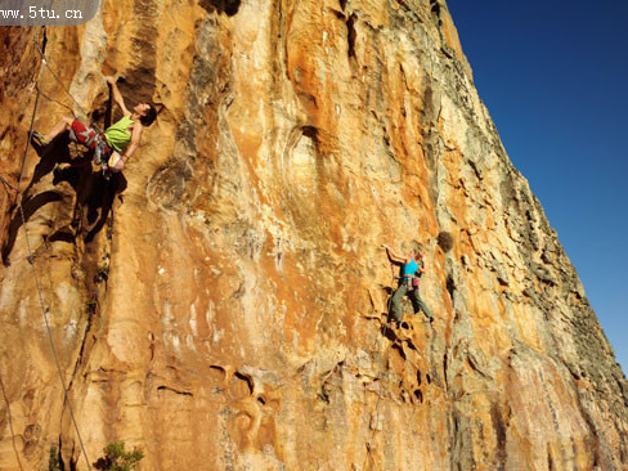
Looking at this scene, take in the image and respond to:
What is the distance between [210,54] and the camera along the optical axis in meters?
10.4

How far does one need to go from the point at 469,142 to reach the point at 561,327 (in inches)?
371

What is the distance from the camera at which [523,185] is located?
2694 cm

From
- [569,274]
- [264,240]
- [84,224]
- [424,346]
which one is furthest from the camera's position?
[569,274]

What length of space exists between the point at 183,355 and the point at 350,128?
23.0ft

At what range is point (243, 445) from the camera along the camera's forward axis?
872 centimetres

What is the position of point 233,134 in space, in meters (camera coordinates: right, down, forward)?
(-1.56, -1.98, 10.95)

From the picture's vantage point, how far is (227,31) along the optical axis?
36.5ft

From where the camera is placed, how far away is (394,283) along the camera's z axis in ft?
42.8

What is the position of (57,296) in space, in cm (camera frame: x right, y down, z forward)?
(-375, 90, 837)

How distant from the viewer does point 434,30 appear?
62.2ft

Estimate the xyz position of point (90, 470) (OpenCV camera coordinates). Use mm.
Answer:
(-2793, 2948, 7140)

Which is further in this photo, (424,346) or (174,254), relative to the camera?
(424,346)

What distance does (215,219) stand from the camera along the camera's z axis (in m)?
9.86

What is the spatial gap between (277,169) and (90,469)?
6534mm

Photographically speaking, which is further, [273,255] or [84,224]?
[273,255]

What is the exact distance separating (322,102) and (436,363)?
22.7ft

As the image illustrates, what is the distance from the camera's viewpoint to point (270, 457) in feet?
29.5

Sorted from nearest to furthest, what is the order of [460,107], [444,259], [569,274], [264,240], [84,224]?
[84,224], [264,240], [444,259], [460,107], [569,274]

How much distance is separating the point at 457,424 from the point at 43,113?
11.4m

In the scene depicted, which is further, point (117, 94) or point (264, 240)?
point (264, 240)

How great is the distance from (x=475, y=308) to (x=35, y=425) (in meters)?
13.2

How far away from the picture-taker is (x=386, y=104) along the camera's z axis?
1446cm
